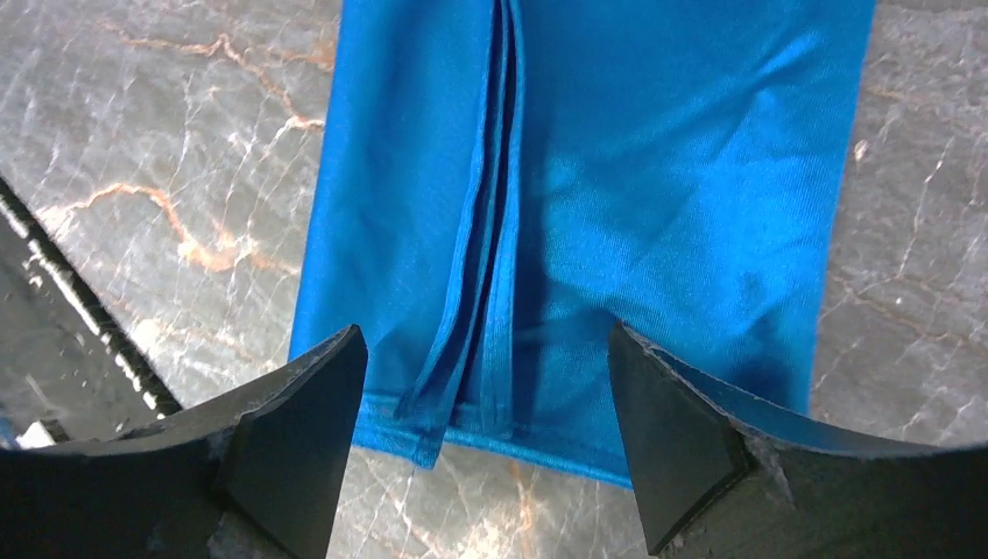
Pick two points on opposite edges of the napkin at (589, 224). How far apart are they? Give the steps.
Actual size ≈ 16.5 cm
Endpoints: (317, 182), (826, 261)
Size in pixels = sqrt((826 - 317)^2 + (261 - 182)^2) = 515 px
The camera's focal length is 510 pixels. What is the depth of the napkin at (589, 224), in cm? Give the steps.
Depth = focal length * actual size / size in pixels = 510 * 16.5 / 515 = 16.3 cm
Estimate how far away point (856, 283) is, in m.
0.146
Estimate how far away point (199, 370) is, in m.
0.192
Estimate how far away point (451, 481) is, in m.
0.169
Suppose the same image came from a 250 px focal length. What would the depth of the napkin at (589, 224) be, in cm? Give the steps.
Depth = focal length * actual size / size in pixels = 250 * 16.5 / 515 = 8.0 cm
